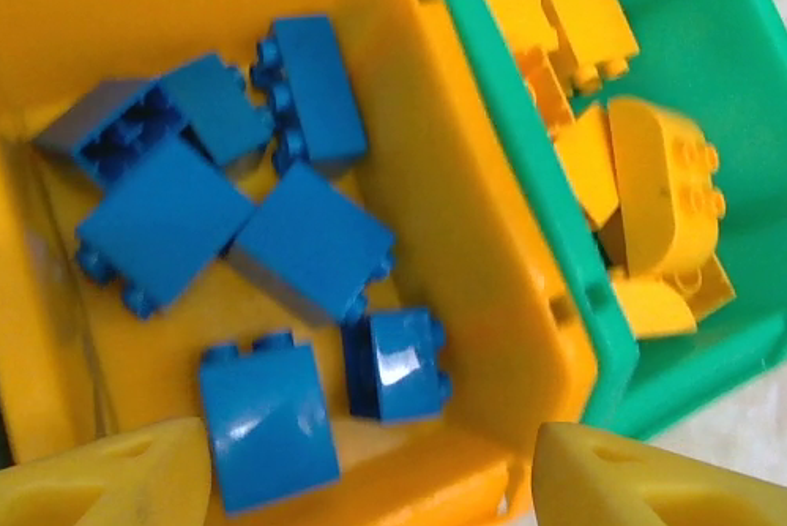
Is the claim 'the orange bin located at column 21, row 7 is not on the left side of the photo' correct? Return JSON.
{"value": "no"}
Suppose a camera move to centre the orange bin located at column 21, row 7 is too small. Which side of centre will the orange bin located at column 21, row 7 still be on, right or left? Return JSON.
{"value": "left"}
